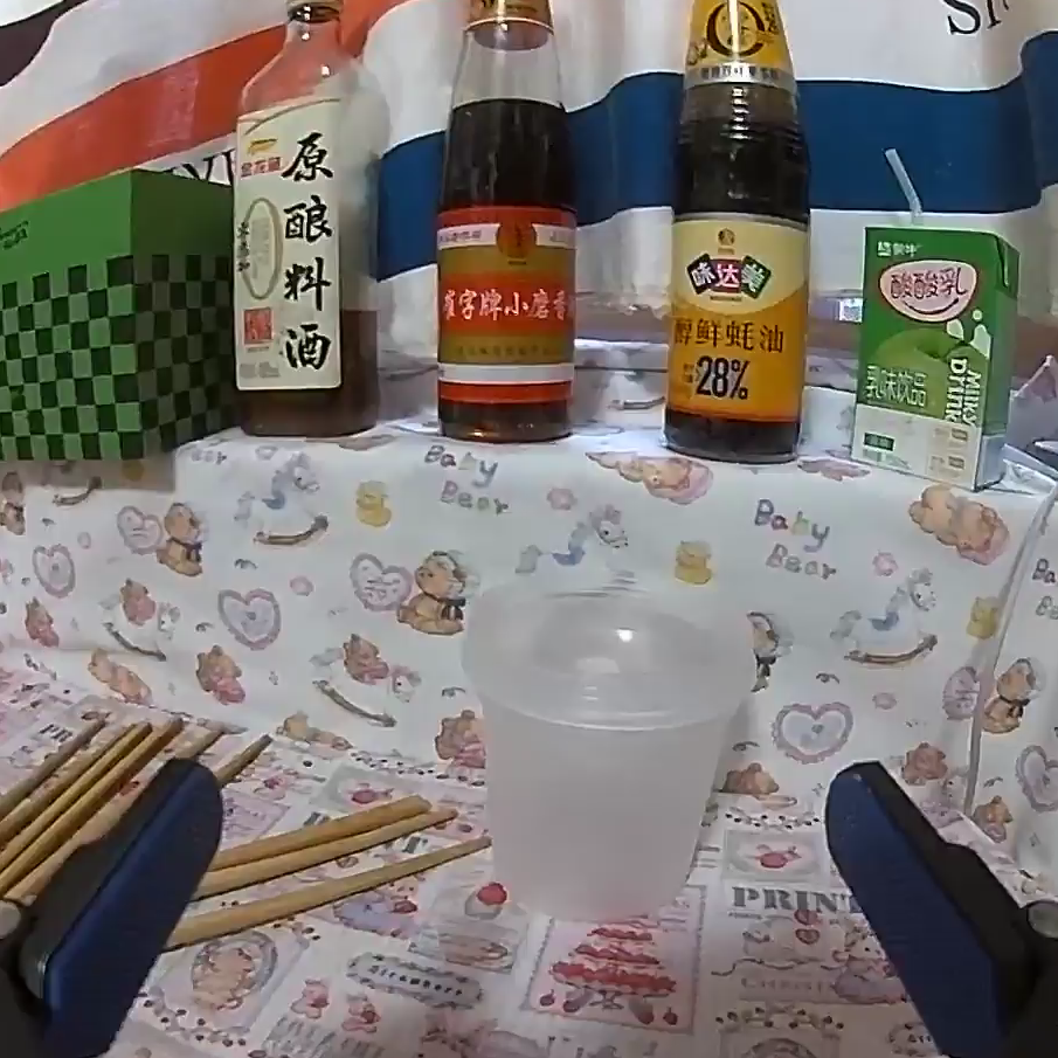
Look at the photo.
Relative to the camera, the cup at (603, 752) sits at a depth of 19.6 centimetres.
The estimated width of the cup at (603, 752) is 7.5 centimetres.
